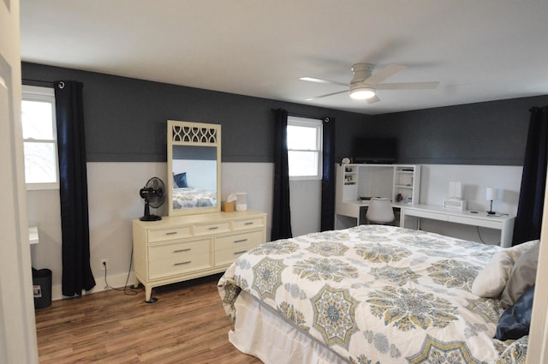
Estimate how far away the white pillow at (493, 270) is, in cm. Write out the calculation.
Endpoints: (508, 249), (480, 297)
Actual size ≈ 29.9 cm
Size in pixels = √((508 - 480)² + (297 - 249)²) = 56 px
Focal length ≈ 320 px
Depth = focal length × actual size / size in pixels = 320 × 29.9 / 56 = 170.9 cm
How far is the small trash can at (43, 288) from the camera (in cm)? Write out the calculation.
Endpoints: (41, 268), (43, 308)
Actual size ≈ 37.8 cm
Size in pixels = √((43 - 41)² + (308 - 268)²) = 40 px
Depth = focal length × actual size / size in pixels = 320 × 37.8 / 40 = 302.4 cm
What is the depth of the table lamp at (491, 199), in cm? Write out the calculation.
Endpoints: (491, 187), (490, 214)
Actual size ≈ 36.2 cm
Size in pixels = √((491 - 490)² + (214 - 187)²) = 27 px
Depth = focal length × actual size / size in pixels = 320 × 36.2 / 27 = 429.0 cm
